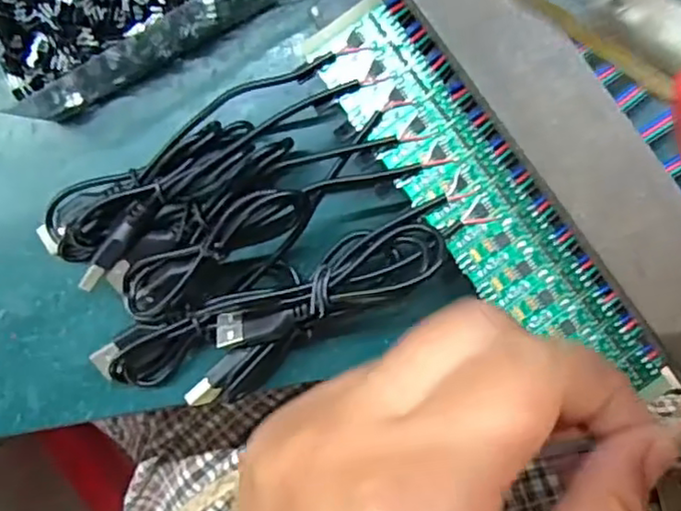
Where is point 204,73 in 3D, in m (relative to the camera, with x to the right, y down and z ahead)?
(-0.051, -0.070, 0.259)

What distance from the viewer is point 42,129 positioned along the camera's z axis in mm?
269

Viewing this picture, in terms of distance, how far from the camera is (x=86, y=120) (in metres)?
0.269

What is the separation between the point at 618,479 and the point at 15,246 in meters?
0.234

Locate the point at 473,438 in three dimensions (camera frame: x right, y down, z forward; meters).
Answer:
(0.025, 0.035, 0.124)

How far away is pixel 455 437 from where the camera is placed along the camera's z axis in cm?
12.4

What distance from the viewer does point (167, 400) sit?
0.265m

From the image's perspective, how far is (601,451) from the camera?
0.150 m

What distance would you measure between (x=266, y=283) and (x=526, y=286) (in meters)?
0.094

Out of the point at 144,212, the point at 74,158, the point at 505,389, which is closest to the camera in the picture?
the point at 505,389

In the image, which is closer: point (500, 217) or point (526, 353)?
point (526, 353)

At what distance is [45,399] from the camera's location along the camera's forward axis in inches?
10.66

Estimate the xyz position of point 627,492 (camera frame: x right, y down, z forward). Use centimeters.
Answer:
(6.4, 5.2, 14.2)

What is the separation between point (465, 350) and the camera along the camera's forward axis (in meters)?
0.145

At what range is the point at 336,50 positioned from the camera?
0.738 feet

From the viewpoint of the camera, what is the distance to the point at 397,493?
0.118 m

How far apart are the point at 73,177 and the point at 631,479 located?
0.732ft

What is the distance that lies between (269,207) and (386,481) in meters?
0.121

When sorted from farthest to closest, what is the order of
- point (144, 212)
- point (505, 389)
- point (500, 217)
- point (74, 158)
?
point (74, 158), point (144, 212), point (500, 217), point (505, 389)

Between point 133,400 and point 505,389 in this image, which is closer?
point 505,389

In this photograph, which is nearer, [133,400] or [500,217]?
[500,217]

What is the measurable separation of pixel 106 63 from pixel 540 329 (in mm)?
181

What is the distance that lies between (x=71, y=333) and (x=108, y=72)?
101 millimetres
